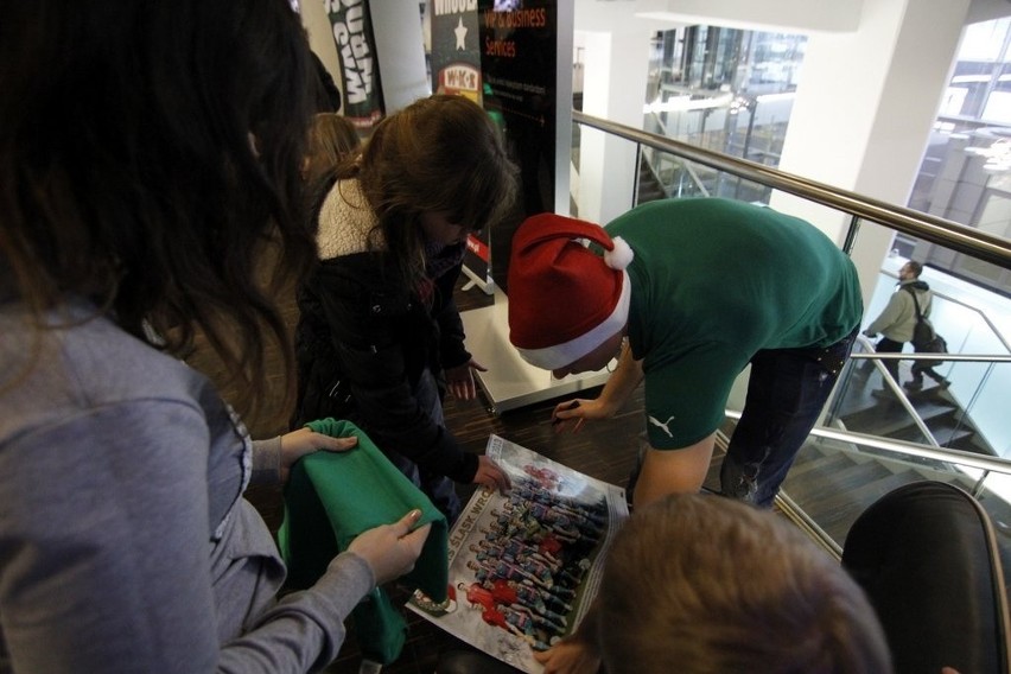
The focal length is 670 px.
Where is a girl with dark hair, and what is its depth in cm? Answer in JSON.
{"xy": [402, 287], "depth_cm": 129.3}
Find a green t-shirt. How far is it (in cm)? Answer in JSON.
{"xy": [725, 303], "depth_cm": 115.4}
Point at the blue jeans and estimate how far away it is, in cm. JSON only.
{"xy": [779, 418], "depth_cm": 152.6}
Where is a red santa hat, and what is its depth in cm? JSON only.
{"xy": [565, 290], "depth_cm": 113.5}
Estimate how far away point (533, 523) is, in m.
1.61
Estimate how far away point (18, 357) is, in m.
0.56
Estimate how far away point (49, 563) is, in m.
0.56
